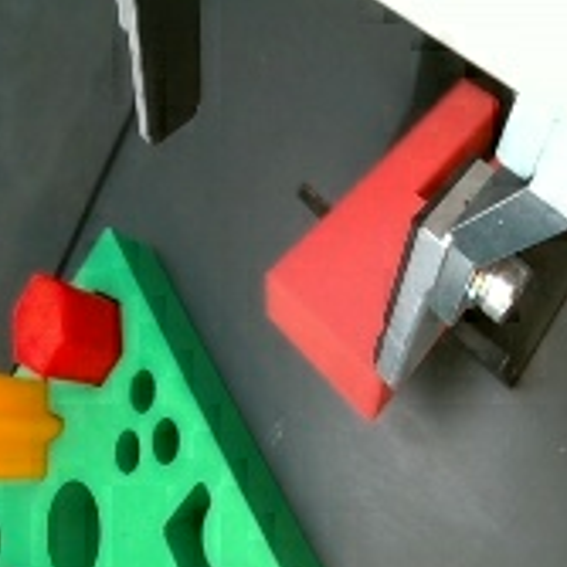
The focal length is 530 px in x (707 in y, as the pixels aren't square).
1. nearer the camera? the surface at (392, 320) or the surface at (225, 154)
the surface at (392, 320)
2. Find the depth of the surface at (310, 409). A rough figure will do.
34 cm
3. Estimate how far the surface at (310, 409) lies from the surface at (154, 463) in the physical scene. A rough figure will do.
10 cm
4. Work out how far the surface at (113, 548) is from the surface at (378, 300). A rough figure will do.
22 cm
5. please estimate depth for the surface at (154, 463)
A rough figure will do.
33 cm
6. Please compare the surface at (378, 300) and the surface at (208, 239) and say which is nearer to the camera.
the surface at (378, 300)
7. Quick one: depth of the surface at (113, 548)? A rough figure will do.
33 cm
8. If I drew a straight line from the surface at (208, 239) to the surface at (225, 154), how long would it be? A rough figure will do.
5 cm
